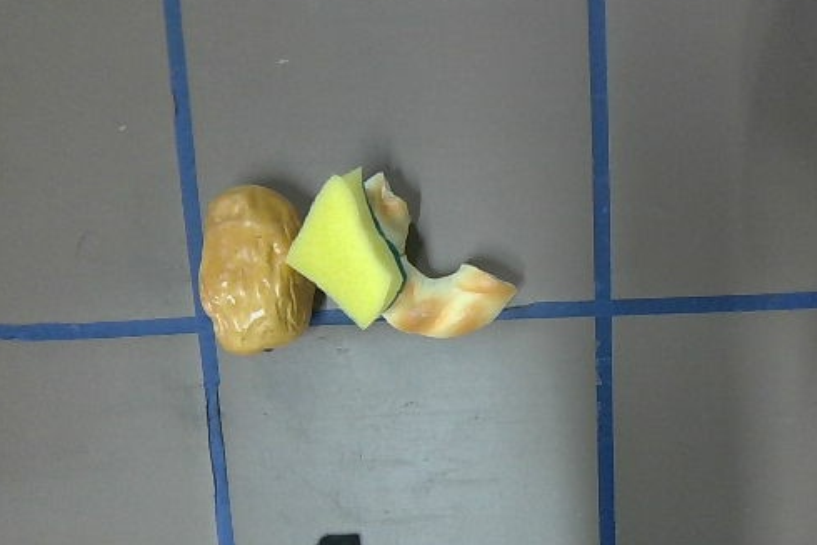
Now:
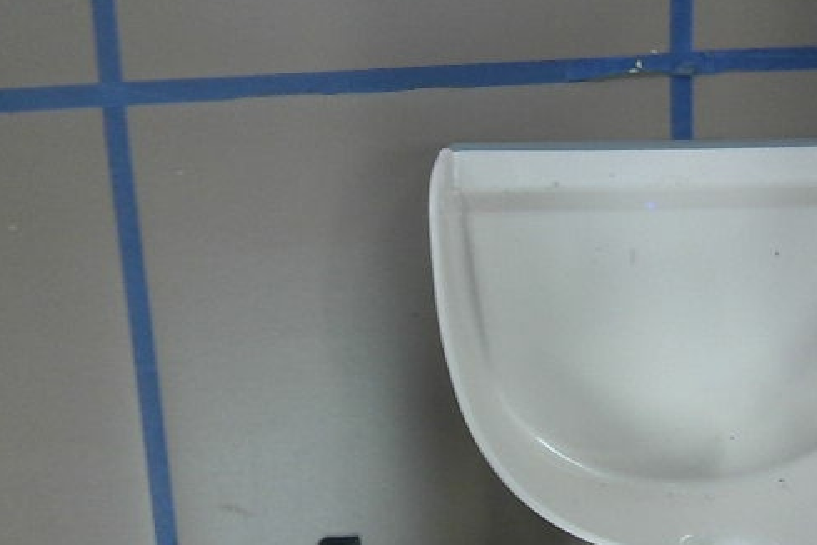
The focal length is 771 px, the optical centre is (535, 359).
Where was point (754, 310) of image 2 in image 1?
out of view
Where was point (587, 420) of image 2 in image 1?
out of view
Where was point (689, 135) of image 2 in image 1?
out of view
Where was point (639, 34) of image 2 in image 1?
out of view
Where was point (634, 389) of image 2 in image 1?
out of view
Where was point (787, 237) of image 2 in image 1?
out of view
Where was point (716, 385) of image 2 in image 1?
out of view
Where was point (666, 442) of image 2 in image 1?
out of view
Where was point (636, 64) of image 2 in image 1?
out of view
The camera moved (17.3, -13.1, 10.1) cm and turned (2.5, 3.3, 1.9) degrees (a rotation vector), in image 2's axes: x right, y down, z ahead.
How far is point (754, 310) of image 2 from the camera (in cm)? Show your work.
Same point in image 1: out of view, so can't triangulate
Depth: about 34.2 cm
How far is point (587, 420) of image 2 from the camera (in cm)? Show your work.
Same point in image 1: out of view, so can't triangulate
Depth: about 34.3 cm
